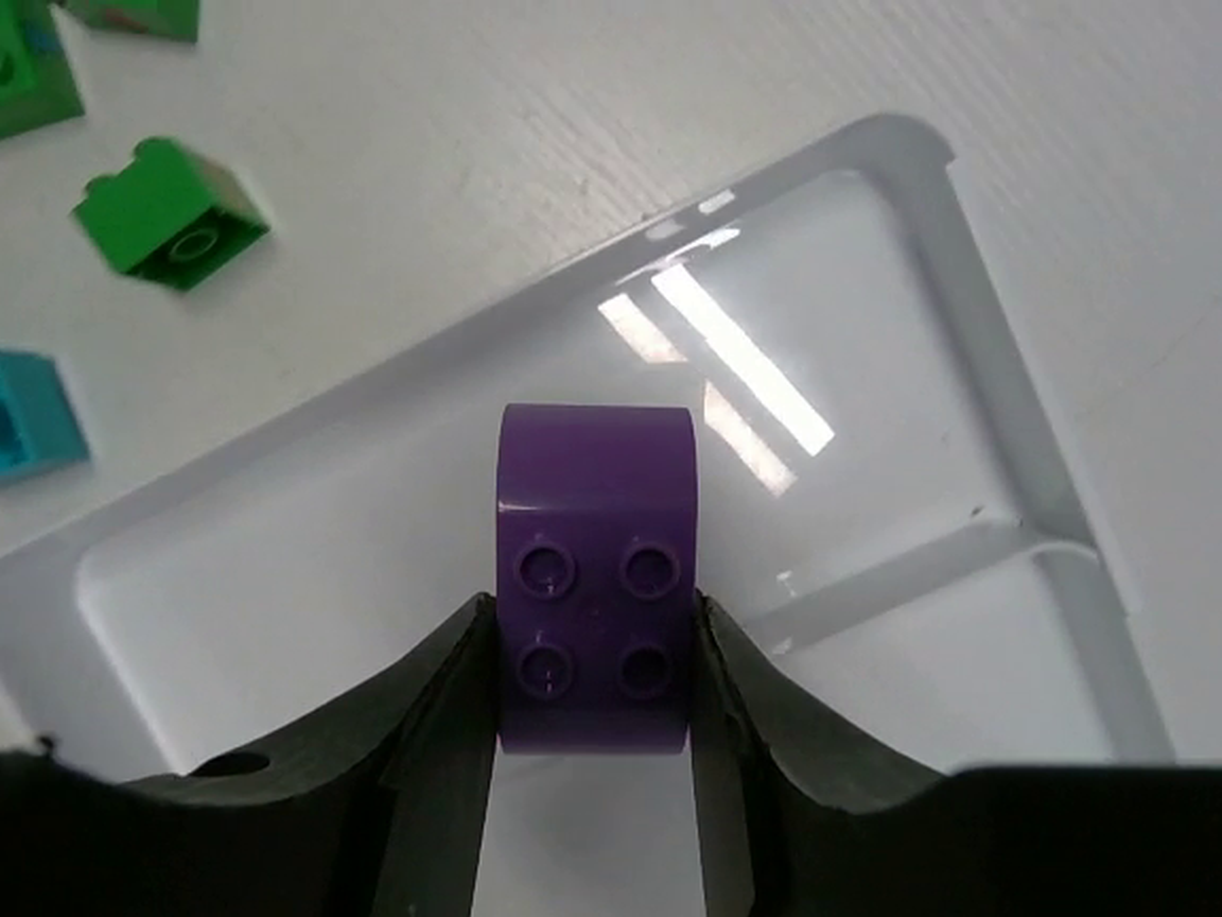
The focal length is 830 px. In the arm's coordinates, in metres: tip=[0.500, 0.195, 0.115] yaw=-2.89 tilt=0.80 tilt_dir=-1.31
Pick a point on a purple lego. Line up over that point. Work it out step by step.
Purple lego: pixel (597, 482)
Spot straight below the gripper: (597, 614)
Error right in the image ≈ 0.001 m
Error up in the image ≈ 0.024 m
Image right, in the arm's axes = (cos(yaw), sin(yaw)) = (cos(-2.89), sin(-2.89)) = (-0.969, -0.249)
Image up, in the arm's axes = (-sin(yaw), cos(yaw)) = (0.249, -0.969)
Move = error right · image right + error up · image up = 0.001 · (-0.969, -0.249) + 0.024 · (0.249, -0.969) = (0.005, -0.024) m
Target = tip + move = (0.500, 0.195) + (0.005, -0.024) = (0.505, 0.171) m
Length of the move = √(0.005² + (-0.024)²) = 0.025 m
Already lined up (within 0.02 m)? 0.025 ≥ 0.02, so no
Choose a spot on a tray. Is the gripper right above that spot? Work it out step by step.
Tray: pixel (898, 542)
Spot straight below the gripper: (597, 614)
Error right in the image ≈ 0.082 m
Error up in the image ≈ 0.004 m
Image right, in the arm's axes = (cos(yaw), sin(yaw)) = (cos(-2.89), sin(-2.89)) = (-0.969, -0.249)
Image up, in the arm's axes = (-sin(yaw), cos(yaw)) = (0.249, -0.969)
Move = error right · image right + error up · image up = 0.082 · (-0.969, -0.249) + 0.004 · (0.249, -0.969) = (-0.078, -0.024) m
Target = tip + move = (0.500, 0.195) + (-0.078, -0.024) = (0.422, 0.171) m
Length of the move = √((-0.078)² + (-0.024)²) = 0.082 m
Lined up (within 0.02 m)? 0.082 ≥ 0.02, so no
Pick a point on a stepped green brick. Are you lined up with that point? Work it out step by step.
Stepped green brick: pixel (168, 221)
Spot straight below the gripper: (597, 614)
Error right in the image ≈ -0.110 m
Error up in the image ≈ 0.084 m
Image right, in the arm's axes = (cos(yaw), sin(yaw)) = (cos(-2.89), sin(-2.89)) = (-0.969, -0.249)
Image up, in the arm's axes = (-sin(yaw), cos(yaw)) = (0.249, -0.969)
Move = error right · image right + error up · image up = -0.110 · (-0.969, -0.249) + 0.084 · (0.249, -0.969) = (0.128, -0.054) m
Target = tip + move = (0.500, 0.195) + (0.128, -0.054) = (0.628, 0.141) m
Length of the move = √(0.128² + (-0.054)²) = 0.139 m
Lined up (within 0.02 m)? 0.139 ≥ 0.02, so no
